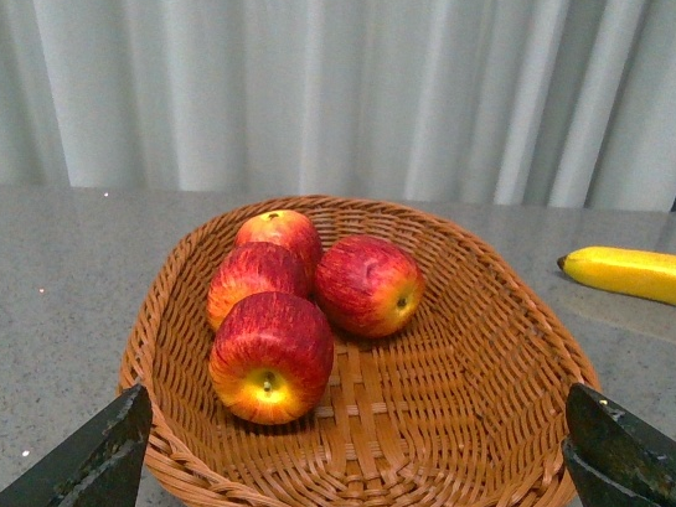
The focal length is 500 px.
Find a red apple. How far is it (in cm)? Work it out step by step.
Location: (254, 268)
Edge pixels: (207, 295), (299, 261)
Size in pixels = √((299 − 207)² + (295 − 261)²) = 98 px
True size ≈ 6.4 cm
Distance from the camera = focal length × true size / size in pixels = 500 × 6.4 / 98 = 32.7 cm
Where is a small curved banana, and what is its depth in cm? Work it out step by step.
Location: (655, 275)
Edge pixels: (628, 294), (638, 250)
Size in pixels = √((638 − 628)² + (294 − 250)²) = 45 px
True size ≈ 4.0 cm
Distance from the camera = focal length × true size / size in pixels = 500 × 4.0 / 45 = 44.4 cm
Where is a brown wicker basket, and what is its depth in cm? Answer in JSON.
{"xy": [423, 464], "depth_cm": 25.7}
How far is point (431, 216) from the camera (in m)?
0.420
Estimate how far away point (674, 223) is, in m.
0.611
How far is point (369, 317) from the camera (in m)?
0.330
